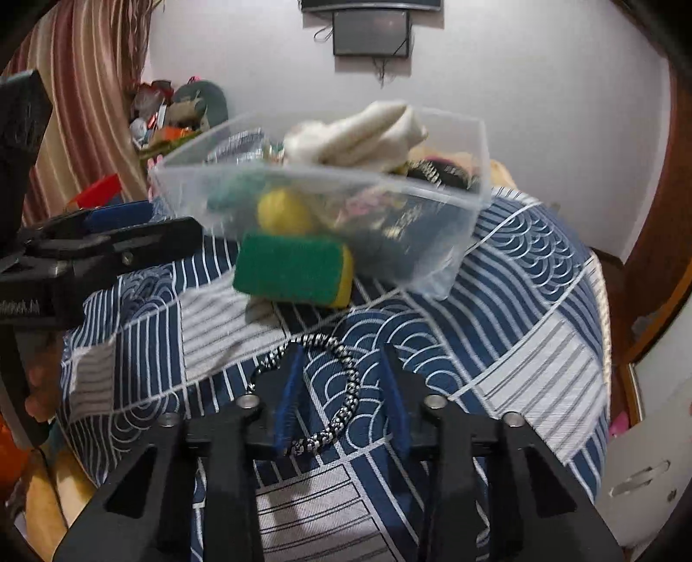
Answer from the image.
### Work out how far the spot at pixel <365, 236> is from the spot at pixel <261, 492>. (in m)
Approximately 0.137m.

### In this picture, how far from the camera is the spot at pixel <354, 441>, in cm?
Approximately 10.9cm.

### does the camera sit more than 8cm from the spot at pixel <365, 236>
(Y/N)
Y.

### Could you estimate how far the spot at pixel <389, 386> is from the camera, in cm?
Approximately 9.5cm.

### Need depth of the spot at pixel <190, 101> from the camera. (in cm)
Approximately 120.6cm.

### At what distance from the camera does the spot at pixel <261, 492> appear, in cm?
Approximately 9.3cm.

